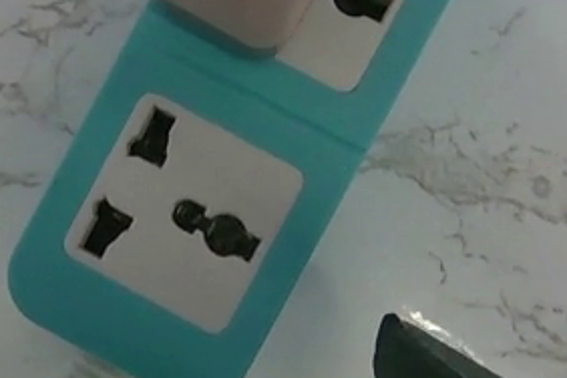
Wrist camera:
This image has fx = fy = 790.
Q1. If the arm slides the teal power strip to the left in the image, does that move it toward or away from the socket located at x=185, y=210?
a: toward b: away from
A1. a

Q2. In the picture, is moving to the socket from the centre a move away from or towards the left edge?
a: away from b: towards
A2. b

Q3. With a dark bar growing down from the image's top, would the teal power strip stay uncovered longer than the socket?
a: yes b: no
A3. b

